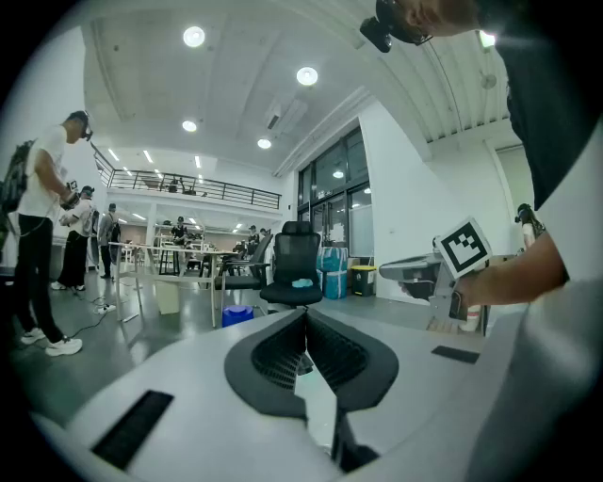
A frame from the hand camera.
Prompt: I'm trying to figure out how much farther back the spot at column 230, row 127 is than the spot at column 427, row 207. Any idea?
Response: 2.10 m

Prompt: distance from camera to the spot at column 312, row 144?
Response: 4.30 m

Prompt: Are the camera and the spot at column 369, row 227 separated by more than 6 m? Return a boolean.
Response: false

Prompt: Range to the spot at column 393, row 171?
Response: 2.24 m

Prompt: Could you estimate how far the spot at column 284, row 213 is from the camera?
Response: 5.78 m

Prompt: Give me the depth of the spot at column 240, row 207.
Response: 4.91 m

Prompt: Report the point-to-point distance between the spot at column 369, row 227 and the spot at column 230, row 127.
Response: 5.51 m

